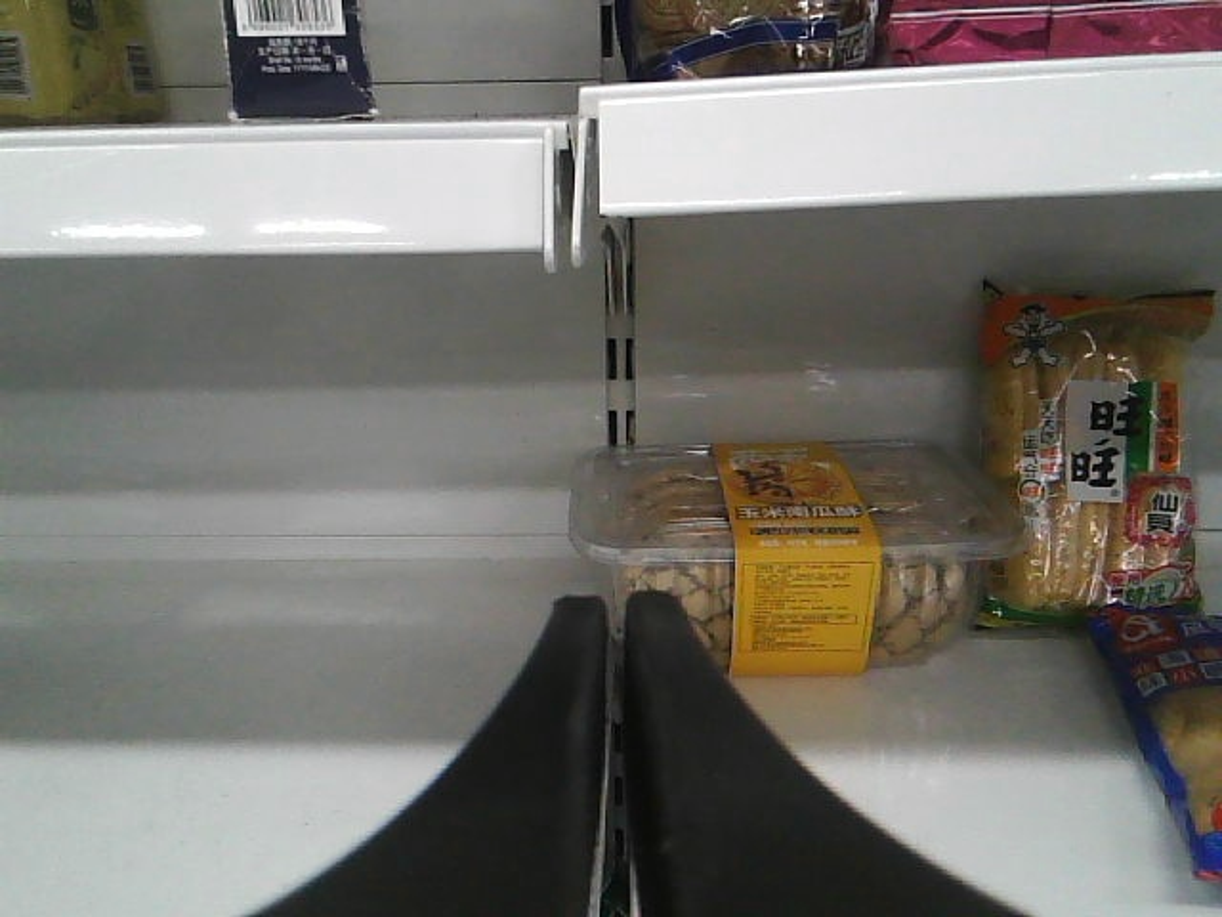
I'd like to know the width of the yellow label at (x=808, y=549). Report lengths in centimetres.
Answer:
I'd say 7.2 cm.
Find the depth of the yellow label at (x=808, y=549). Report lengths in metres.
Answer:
Around 0.472 m.
